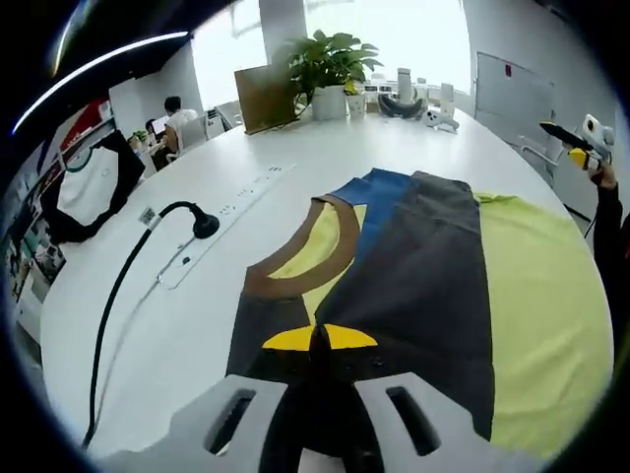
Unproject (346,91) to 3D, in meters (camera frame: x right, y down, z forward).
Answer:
(0.088, -0.502, 0.601)

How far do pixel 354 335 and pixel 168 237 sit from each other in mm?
277

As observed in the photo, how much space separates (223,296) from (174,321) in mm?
58

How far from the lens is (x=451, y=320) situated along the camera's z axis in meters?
0.111

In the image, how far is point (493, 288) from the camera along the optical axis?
5.01 inches

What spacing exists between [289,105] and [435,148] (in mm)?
554

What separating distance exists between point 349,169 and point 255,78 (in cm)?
56.1

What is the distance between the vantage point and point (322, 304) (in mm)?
141

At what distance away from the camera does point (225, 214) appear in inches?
10.11

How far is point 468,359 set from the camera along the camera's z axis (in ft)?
0.297

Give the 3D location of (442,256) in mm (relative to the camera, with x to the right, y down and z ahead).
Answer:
(101, 19, 152)

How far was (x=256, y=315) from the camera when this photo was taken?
0.138 meters

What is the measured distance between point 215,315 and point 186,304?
3.8 centimetres

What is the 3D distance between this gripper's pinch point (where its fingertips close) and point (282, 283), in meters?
0.048

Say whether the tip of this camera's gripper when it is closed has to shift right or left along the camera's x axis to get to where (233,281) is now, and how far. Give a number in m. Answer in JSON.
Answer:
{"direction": "left", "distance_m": 0.077}

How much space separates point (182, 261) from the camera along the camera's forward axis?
19.5cm

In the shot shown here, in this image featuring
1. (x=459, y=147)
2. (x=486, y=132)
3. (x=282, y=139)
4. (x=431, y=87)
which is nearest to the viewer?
(x=459, y=147)

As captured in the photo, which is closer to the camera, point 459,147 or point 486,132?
point 459,147

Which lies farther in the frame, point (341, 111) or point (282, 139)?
point (341, 111)

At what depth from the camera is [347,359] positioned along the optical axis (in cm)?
7.3

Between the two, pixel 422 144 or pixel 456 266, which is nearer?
pixel 456 266

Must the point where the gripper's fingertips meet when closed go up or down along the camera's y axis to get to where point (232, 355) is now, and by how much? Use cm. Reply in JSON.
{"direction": "down", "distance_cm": 3.4}

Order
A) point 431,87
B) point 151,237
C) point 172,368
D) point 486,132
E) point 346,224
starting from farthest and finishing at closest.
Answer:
point 431,87, point 486,132, point 151,237, point 346,224, point 172,368

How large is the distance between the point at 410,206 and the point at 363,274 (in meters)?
0.106

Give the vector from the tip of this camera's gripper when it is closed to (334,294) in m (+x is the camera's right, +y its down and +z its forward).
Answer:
(0.011, -0.006, 0.022)

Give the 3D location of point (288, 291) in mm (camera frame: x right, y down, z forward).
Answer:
(-26, 44, 154)

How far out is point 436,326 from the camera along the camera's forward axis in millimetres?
109
